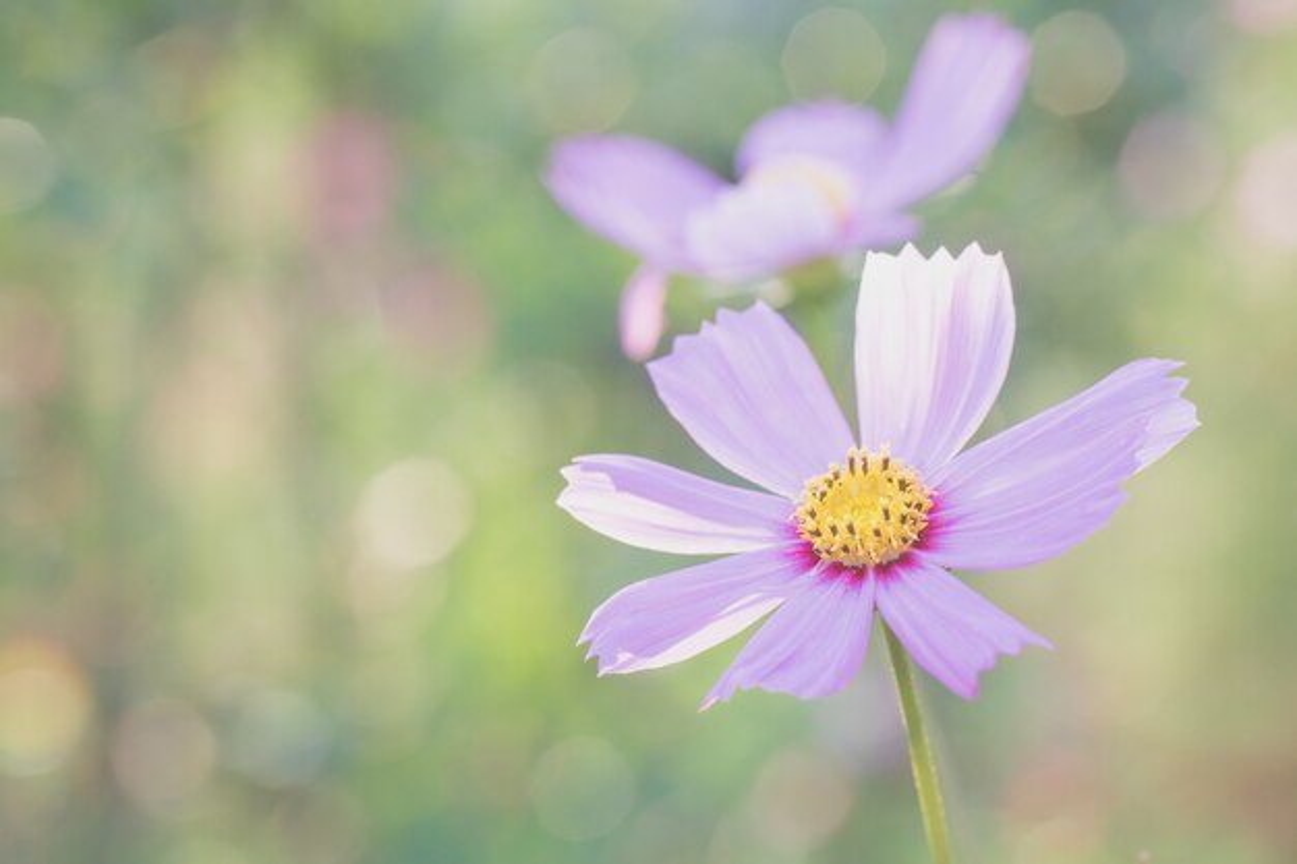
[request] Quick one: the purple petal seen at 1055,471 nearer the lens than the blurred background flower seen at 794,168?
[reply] Yes
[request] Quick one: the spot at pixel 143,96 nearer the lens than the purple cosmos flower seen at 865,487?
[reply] No
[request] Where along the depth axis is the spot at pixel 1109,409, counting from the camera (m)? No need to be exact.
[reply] Approx. 0.26m
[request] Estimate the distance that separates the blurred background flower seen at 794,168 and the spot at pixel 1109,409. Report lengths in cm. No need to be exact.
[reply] Approx. 20cm
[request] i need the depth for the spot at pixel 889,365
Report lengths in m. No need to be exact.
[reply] Approx. 0.29m
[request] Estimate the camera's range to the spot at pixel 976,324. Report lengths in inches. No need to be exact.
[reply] Approx. 11in
